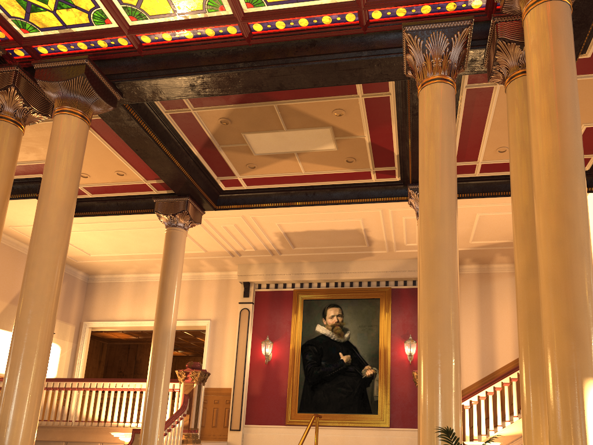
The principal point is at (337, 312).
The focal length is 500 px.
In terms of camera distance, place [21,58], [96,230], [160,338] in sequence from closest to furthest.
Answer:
[21,58] → [160,338] → [96,230]

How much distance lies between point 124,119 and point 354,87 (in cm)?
295

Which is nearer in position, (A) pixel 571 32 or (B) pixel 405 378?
(A) pixel 571 32

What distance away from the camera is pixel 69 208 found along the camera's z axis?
5.27 meters

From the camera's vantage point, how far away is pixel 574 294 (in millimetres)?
3299

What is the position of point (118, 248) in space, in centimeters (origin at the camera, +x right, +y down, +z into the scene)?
(-530, -155, 1220)

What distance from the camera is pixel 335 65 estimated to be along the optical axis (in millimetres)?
5376

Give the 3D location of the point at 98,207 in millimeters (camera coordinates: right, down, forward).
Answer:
(-4443, -1938, 9340)

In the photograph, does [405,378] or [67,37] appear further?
[405,378]

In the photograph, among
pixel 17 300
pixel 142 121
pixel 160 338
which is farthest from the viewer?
pixel 17 300

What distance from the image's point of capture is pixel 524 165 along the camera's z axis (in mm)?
4459

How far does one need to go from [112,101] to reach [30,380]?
3.25m

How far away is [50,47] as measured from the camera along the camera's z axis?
5612mm

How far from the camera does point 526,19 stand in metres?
3.99

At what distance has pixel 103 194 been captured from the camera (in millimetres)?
9142

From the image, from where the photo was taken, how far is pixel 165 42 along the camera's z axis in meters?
5.51

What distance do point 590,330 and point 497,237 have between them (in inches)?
321

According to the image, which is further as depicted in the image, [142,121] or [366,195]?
[366,195]

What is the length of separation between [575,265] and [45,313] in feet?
15.5

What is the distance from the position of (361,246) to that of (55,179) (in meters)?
7.32

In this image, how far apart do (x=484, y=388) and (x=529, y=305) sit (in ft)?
14.8

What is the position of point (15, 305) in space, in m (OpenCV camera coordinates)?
(-7.56, -0.16, 11.86)

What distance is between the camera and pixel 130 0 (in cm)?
498
